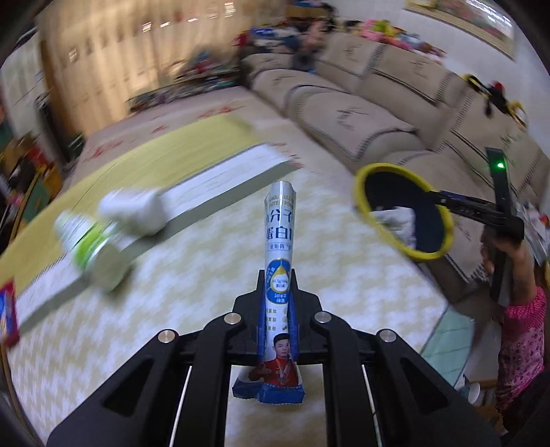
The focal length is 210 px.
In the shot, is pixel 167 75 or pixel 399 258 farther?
pixel 167 75

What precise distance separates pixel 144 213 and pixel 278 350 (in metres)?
0.192

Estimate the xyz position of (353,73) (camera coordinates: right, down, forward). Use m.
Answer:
(0.662, -1.267, 1.311)

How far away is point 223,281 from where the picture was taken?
19.6cm

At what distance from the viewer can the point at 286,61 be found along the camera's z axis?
1547mm

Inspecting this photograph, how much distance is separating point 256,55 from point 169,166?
1979 millimetres

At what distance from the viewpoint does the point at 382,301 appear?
0.191 metres

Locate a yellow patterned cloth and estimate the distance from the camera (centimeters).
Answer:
(193,282), 19.3 centimeters

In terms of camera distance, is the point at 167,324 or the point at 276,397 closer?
the point at 276,397

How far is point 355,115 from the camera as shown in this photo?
97.4cm

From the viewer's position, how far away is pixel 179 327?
166 mm

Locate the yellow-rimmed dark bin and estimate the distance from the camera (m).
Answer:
[406, 213], 0.411 m

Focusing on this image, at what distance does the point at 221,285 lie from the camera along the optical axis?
0.636 feet

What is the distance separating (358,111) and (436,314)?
1.147 meters

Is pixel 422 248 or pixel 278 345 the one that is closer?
pixel 278 345

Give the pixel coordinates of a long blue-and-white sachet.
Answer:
(279, 241)

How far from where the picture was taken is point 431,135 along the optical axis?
0.969 m

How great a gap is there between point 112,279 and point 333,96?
1441 millimetres

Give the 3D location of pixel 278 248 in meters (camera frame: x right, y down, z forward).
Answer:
(0.003, 0.011, 0.102)

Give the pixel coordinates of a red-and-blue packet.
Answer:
(7, 316)

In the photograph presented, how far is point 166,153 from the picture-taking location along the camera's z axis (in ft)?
0.939
